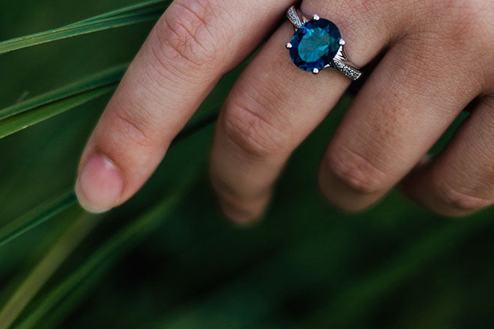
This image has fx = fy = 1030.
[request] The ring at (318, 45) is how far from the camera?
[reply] 21.6 cm.
